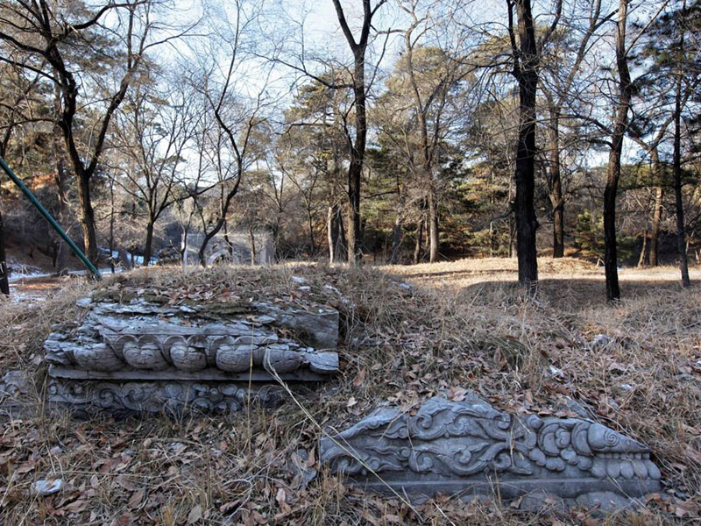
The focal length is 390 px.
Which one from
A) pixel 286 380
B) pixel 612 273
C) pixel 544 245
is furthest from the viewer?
pixel 544 245

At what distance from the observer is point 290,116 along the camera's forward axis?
16.5 metres

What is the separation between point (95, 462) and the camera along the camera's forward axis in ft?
8.56

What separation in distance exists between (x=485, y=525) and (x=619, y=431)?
1.25 meters

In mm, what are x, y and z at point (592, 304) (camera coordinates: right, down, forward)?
(5813, 998, 9484)

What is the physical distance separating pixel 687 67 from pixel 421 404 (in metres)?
8.32

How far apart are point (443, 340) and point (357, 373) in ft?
2.80

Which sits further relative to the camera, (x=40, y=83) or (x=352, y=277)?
(x=40, y=83)

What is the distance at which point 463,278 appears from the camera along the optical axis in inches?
511

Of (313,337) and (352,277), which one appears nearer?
(313,337)

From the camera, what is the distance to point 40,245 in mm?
28715

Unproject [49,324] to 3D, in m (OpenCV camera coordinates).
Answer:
(-2.83, 0.58, 3.52)

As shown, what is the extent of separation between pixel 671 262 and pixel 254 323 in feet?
106

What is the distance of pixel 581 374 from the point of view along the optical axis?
10.8ft

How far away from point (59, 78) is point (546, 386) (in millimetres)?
10197

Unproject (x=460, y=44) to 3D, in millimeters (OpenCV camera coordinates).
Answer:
(1993, -3981, 7093)

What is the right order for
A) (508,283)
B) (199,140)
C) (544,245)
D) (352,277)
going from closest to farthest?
(352,277)
(508,283)
(199,140)
(544,245)

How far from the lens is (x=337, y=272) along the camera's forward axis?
4591 mm

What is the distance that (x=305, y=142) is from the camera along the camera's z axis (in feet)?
60.2

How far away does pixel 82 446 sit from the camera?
2.72 meters

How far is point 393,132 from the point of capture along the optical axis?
20.0m

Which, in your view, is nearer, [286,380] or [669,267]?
[286,380]

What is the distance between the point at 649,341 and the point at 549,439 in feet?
7.27
